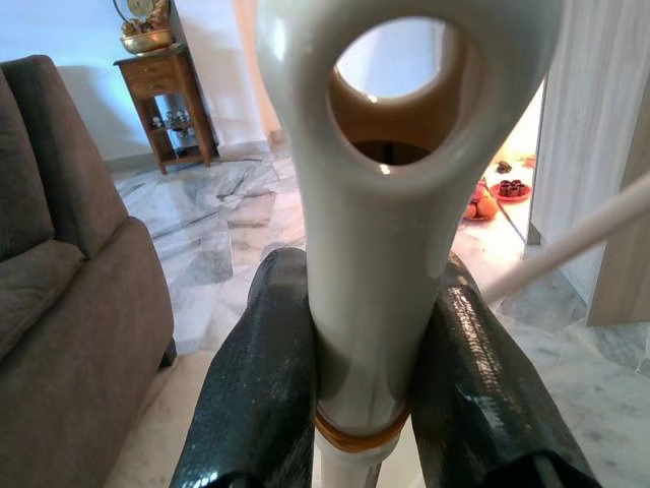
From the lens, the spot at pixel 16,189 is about 0.752 metres away.
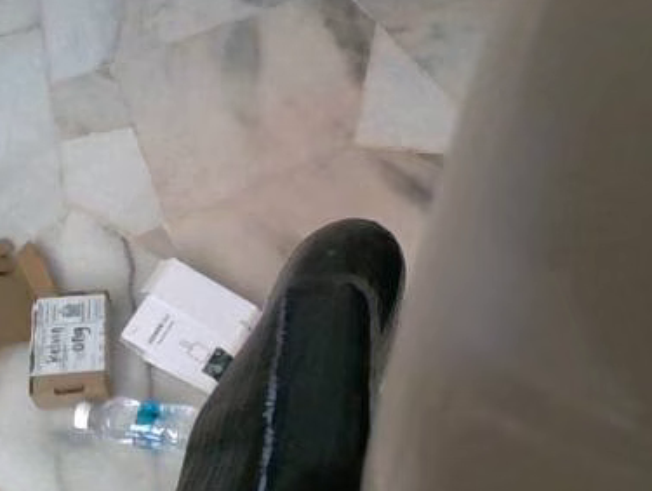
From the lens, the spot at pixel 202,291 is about 0.796 metres away.
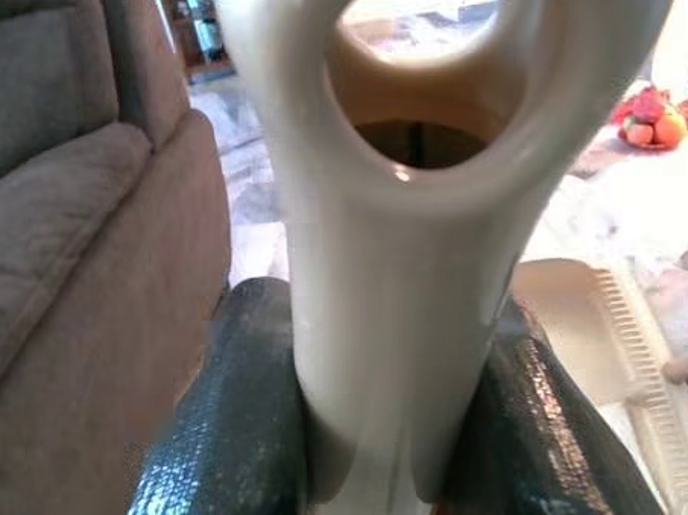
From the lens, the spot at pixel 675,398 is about 0.544 metres away.
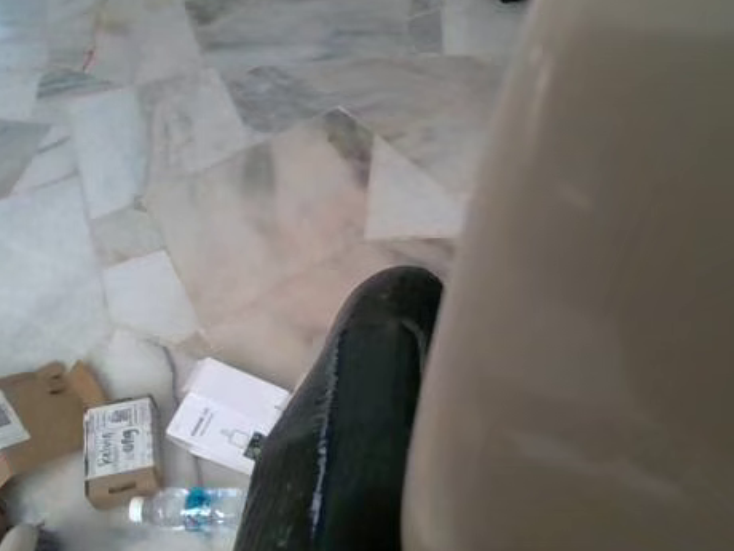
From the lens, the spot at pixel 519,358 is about 0.070 metres away.
